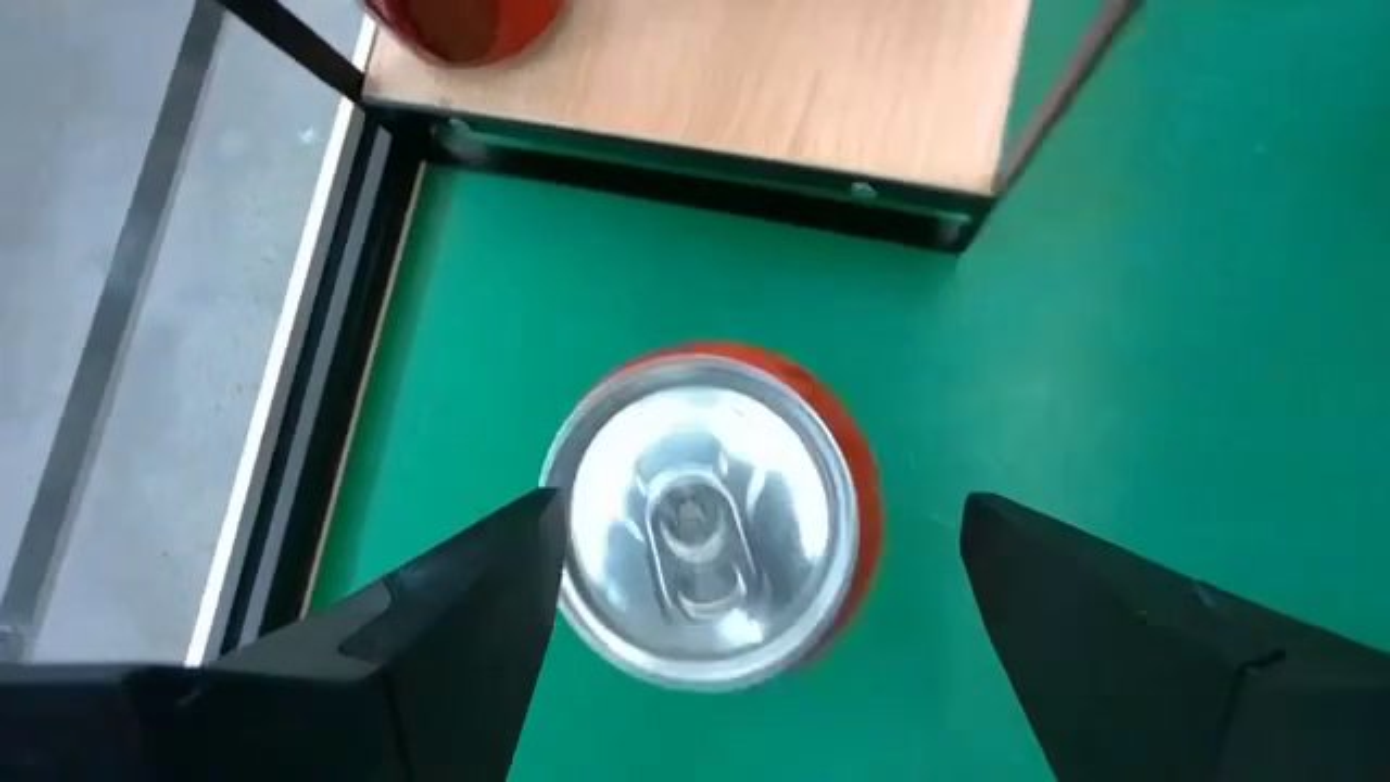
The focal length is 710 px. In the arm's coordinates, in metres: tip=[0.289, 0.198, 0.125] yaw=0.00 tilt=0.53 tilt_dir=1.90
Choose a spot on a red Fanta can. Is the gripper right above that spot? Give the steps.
Red Fanta can: at (706, 518)
Spot straight below the gripper: (767, 519)
Offset right in the picture ≈ -0.009 m
Offset up in the picture ≈ 0.000 m
Picture right, in the arm's axes = (cos(yaw), sin(yaw)) = (cos(0.00), sin(0.00)) = (1.000, 0.000)
Picture up, in the arm's axes = (-sin(yaw), cos(yaw)) = (0.000, 1.000)
Move = offset right × picture right + offset up × picture up = -0.009 × (1.000, 0.000) + 0.000 × (0.000, 1.000) = (-0.009, 0.000) m
New position = tip + move = (0.289, 0.198) + (-0.009, 0.000) = (0.280, 0.198) m
Length of the move = √((-0.009)² + 0.000²) = 0.009 m
Lined up (within 0.02 m)? 0.009 < 0.02, so yes
